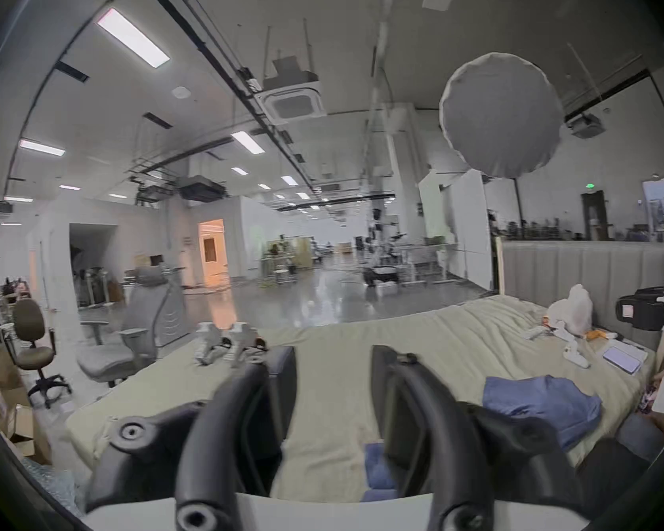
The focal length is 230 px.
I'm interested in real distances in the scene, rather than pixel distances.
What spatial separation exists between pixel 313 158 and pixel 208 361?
8310 millimetres

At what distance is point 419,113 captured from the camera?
5.684m

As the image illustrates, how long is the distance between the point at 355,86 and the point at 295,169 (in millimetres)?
3296

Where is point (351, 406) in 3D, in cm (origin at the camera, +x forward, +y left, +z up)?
(56.5, -5.4, -40.6)

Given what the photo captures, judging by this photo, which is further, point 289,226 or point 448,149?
point 289,226

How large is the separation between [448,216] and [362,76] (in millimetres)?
4011

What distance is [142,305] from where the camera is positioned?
50.37 inches

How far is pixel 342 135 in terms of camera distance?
6.944 m

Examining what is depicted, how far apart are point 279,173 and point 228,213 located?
7.727 feet

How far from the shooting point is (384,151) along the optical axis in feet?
22.162

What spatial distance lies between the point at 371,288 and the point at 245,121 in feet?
15.581

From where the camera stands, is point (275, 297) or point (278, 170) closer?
point (275, 297)

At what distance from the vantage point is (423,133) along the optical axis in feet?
18.868

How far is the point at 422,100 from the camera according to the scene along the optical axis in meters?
4.957

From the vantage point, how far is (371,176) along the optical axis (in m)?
7.367

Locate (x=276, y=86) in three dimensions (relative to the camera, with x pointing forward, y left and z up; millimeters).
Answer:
(2523, 826, 2615)

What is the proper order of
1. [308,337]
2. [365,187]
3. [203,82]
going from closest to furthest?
[308,337], [203,82], [365,187]

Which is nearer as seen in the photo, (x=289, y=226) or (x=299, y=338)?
(x=299, y=338)

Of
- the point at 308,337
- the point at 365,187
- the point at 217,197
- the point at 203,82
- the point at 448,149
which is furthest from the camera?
the point at 365,187

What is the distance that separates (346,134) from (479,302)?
7435 millimetres

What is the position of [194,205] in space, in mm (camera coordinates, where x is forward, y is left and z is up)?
(6660, 4766, 2004)

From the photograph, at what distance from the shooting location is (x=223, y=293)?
5565mm

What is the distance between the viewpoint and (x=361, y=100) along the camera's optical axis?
5165mm
